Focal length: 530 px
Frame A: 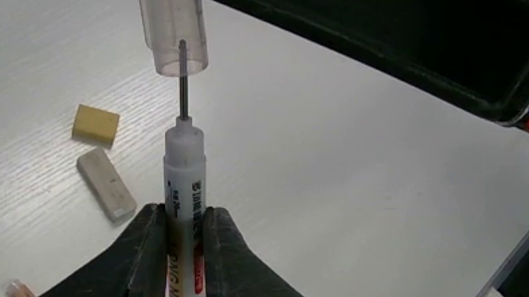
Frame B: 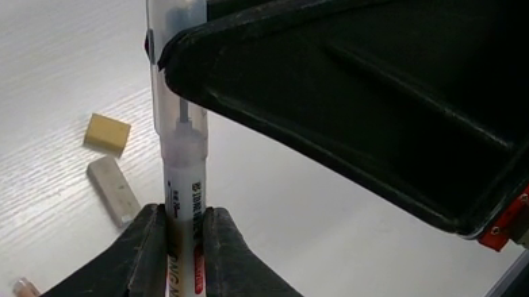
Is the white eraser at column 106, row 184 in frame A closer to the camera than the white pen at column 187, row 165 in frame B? No.
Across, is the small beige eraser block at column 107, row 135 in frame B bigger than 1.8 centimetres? Yes.
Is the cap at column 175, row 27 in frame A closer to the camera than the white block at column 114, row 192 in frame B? Yes.
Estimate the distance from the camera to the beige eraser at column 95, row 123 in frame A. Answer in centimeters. 39.9 centimetres.
